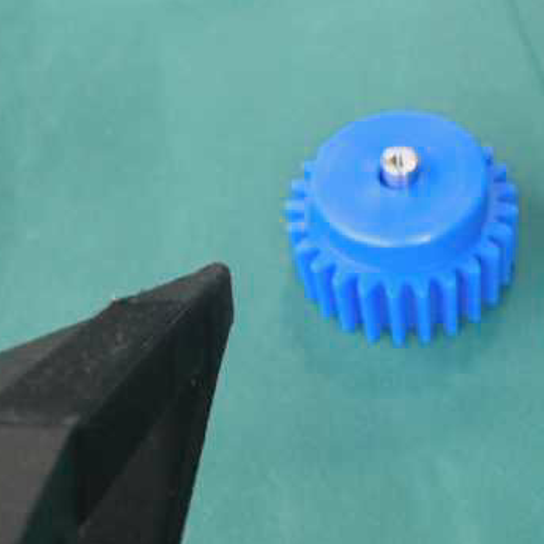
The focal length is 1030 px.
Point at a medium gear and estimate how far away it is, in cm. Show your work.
Location: (402, 208)
Opposite edges: (402, 112), (402, 342)
Size in pixels = 342 - 112 = 230 px
Physical size ≈ 8.0 cm
Depth = focal length * physical size / size in pixels = 1030 * 8.0 / 230 = 35.8 cm
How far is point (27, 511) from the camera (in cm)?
8.5
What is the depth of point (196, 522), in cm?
31.6
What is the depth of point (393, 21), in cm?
45.0
